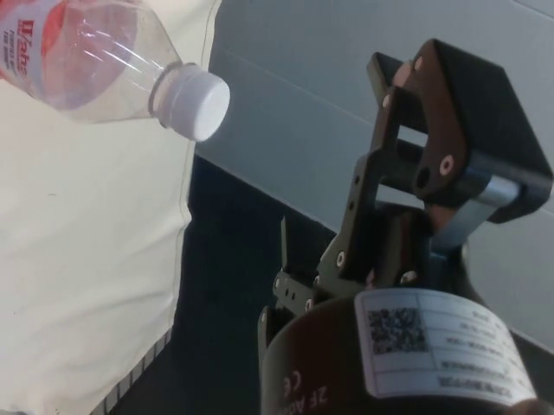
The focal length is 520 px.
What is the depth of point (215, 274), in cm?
129.2
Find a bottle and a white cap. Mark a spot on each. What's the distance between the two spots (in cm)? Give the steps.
Bottle: at (99, 60), depth ≈ 23.3 cm
White cap: at (195, 103), depth ≈ 23.4 cm
Offset in the image plane ≈ 4.6 cm
Depth offset = 23.4 − 23.3 = 0.1 cm
Straight-line distance = √(offset in the image plane² + depth offset²) = √(4.6² + 0.1²) = 4.6 cm
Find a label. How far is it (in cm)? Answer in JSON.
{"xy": [23, 17], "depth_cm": 22.8}
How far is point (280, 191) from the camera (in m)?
1.473
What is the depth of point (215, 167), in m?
1.471
